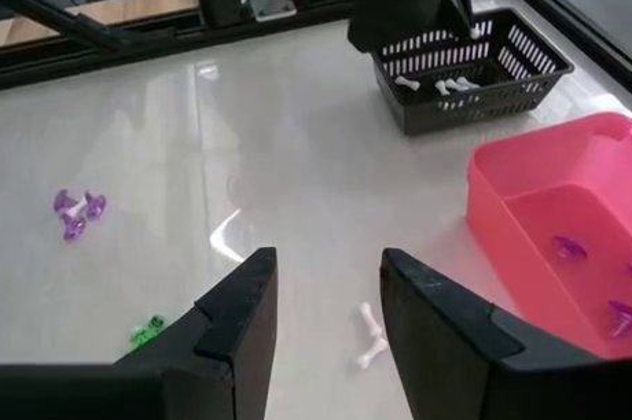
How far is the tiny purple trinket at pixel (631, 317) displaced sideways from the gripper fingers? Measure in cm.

Right by 20.6 cm.

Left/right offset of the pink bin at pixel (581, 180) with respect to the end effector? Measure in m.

Right by 0.216 m.

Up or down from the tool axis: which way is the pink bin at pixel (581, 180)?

Down.

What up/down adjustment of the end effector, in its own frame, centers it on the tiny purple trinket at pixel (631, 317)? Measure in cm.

Down by 11.8 cm.

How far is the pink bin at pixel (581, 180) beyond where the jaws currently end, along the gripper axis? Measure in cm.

24.1 cm.

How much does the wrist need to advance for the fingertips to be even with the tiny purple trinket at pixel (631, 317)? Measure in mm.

145 mm.

